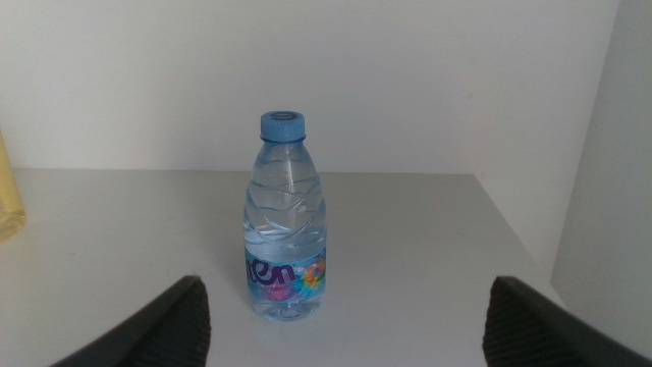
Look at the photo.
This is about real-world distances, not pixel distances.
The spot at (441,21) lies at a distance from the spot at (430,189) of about 21.3 centimetres.
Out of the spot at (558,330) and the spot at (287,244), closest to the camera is the spot at (558,330).
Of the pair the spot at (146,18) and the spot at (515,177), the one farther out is the spot at (515,177).
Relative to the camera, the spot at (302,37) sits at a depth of 58.2 centimetres.
